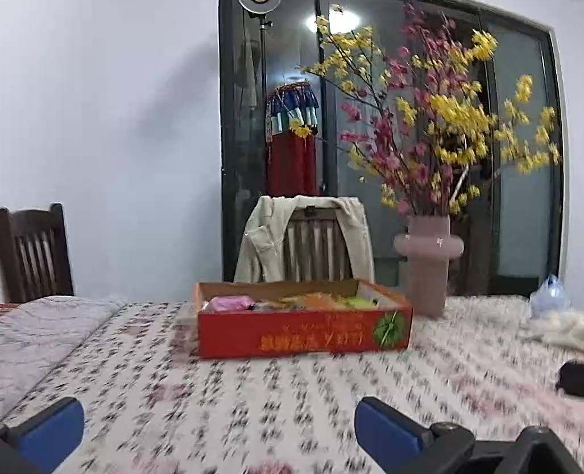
### The red cardboard snack box at (305, 339) and pixel (556, 144): which is further from the camera? Answer in a sentence.
Pixel (556, 144) is further away.

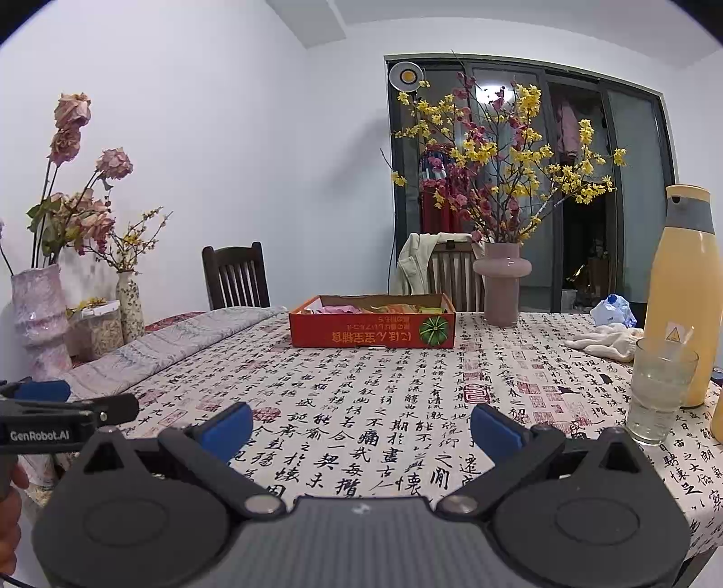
### The red box at (373, 333) and pixel (359, 389): which is further from the camera? Answer in a sentence.
The red box at (373, 333) is further away.

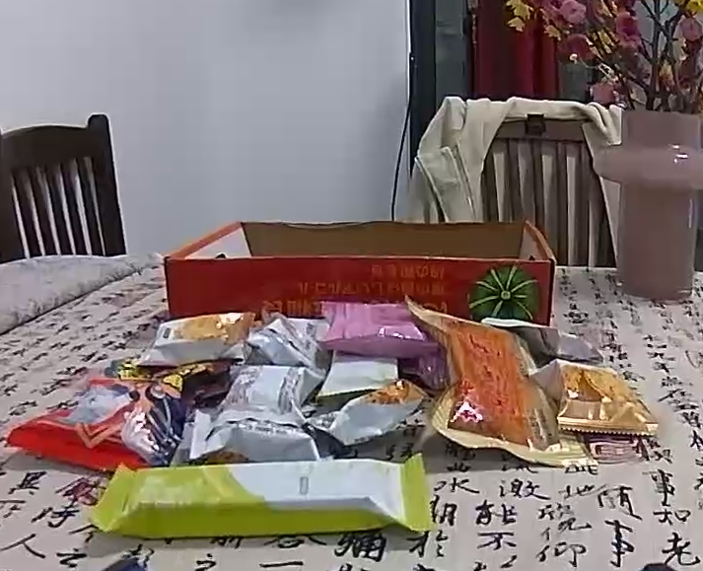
### The open red cardboard box at (358, 277) and the red packet at (77, 435): which is further from the camera? Answer in a sentence.
The open red cardboard box is further away.

